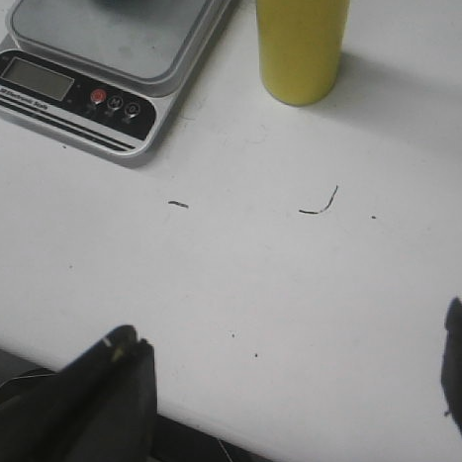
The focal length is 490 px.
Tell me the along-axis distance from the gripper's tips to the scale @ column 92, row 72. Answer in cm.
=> 29.1 cm
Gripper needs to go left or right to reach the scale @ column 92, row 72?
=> Left
